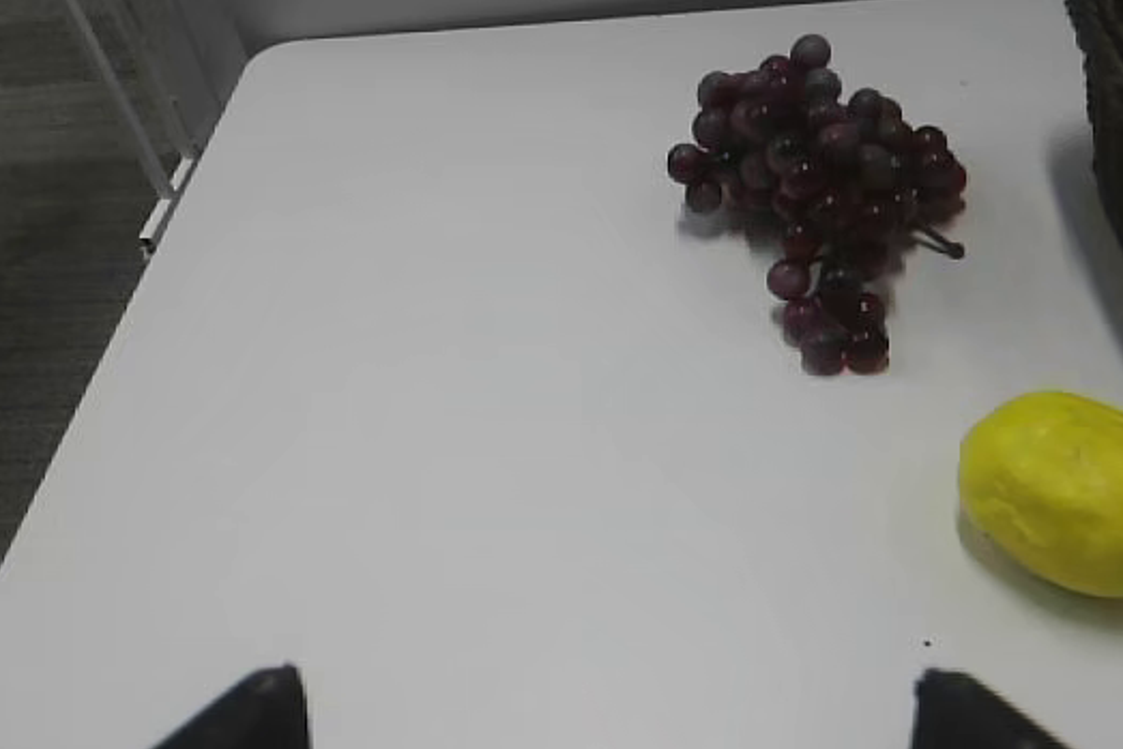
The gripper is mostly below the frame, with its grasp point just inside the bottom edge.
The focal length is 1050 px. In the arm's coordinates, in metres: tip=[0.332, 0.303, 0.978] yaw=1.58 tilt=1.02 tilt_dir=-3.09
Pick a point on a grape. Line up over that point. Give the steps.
Grape: pixel (804, 54)
Where the gripper would land: below the picture
Offset right in the picture ≈ 0.087 m
Offset up in the picture ≈ 0.401 m
Picture right, in the arm's axes = (cos(yaw), sin(yaw)) = (cos(1.58), sin(1.58)) = (-0.009, 1.000)
Picture up, in the arm's axes = (-sin(yaw), cos(yaw)) = (-1.000, -0.009)
Move = offset right · picture right + offset up · picture up = 0.087 · (-0.009, 1.000) + 0.401 · (-1.000, -0.009) = (-0.402, 0.083) m
Goal = tip + move = (0.332, 0.303) + (-0.402, 0.083) = (-0.070, 0.386) m
Distance to move = √((-0.402)² + 0.083²) = 0.410 m
Already lined up (within 0.02 m)? 0.410 ≥ 0.02, so no
